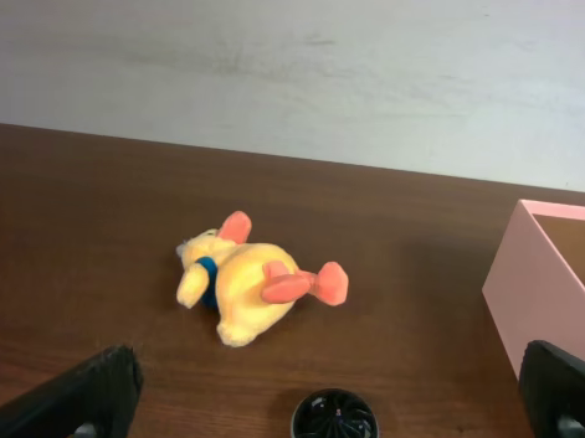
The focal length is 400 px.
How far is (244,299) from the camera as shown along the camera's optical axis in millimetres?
298

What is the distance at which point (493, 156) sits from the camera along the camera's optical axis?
583 mm

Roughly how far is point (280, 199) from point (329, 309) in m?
0.199

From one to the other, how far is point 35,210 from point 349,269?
342 mm

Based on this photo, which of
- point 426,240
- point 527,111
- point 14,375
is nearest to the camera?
point 14,375

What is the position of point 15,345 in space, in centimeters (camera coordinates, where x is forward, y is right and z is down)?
(30.2, -19.5, 9.0)

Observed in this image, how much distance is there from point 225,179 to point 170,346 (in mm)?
283

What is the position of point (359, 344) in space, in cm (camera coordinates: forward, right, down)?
(31.6, 5.4, 9.9)

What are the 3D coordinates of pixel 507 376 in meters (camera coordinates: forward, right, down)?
(0.294, 0.165, 0.121)

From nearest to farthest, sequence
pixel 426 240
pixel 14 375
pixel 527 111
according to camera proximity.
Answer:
pixel 14 375
pixel 426 240
pixel 527 111

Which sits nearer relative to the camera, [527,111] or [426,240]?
[426,240]

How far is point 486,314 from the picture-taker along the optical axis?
1.152ft

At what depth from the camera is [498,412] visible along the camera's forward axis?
0.268 metres

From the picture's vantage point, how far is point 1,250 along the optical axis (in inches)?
15.63

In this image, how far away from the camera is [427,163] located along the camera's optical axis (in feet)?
1.979

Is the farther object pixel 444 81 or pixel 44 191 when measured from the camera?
pixel 444 81

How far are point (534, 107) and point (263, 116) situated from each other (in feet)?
1.270

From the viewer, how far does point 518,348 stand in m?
0.297

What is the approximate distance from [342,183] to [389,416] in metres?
0.349

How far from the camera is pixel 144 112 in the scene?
618 mm

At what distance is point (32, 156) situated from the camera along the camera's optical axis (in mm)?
571

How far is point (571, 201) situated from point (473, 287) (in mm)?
307

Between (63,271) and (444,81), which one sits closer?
(63,271)
